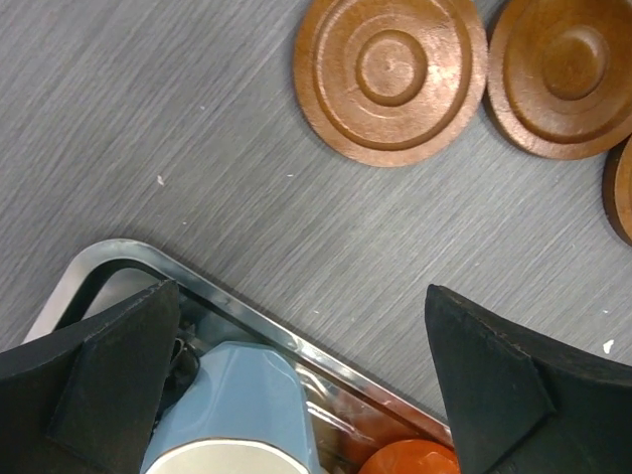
Give me the range from the camera to the blue cup at [233, 407]. I need it in centimeters. Answer in JSON. Answer: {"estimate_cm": 18.9}
Give me the range from the camera to the spot at [199, 337]. I need it in centimeters. Answer in JSON. Answer: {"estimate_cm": 27.3}
Give me the range from the camera to the spot at [133, 307]. I need it in centimeters. Answer in JSON. Answer: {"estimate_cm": 11.4}
Give me the range from the camera to the spot at [385, 379]. I need it in centimeters. Answer in JSON. Answer: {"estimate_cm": 29.7}
Give me the range from the camera to the spot at [45, 239]. I need it in centimeters. Answer in JSON. Answer: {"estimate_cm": 25.3}
